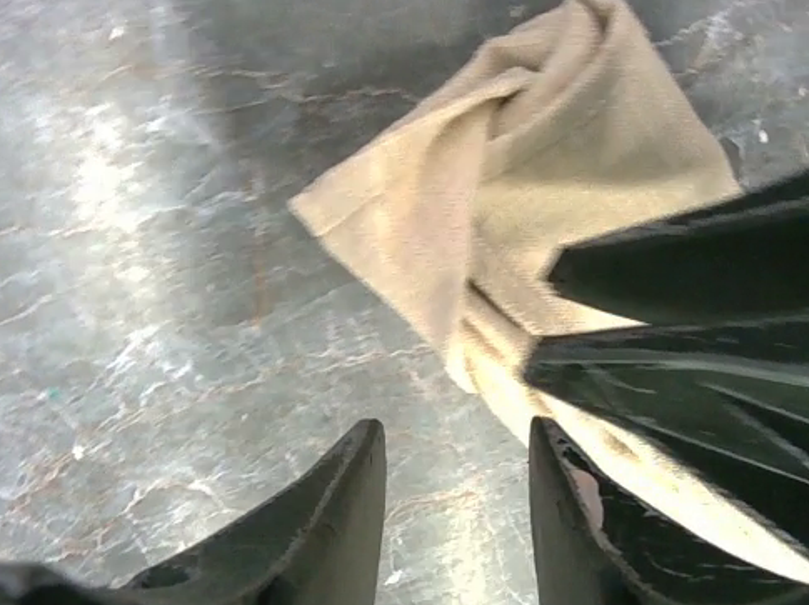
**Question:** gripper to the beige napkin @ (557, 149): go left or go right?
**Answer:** right

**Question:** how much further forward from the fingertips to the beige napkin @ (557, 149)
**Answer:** roughly 60 mm

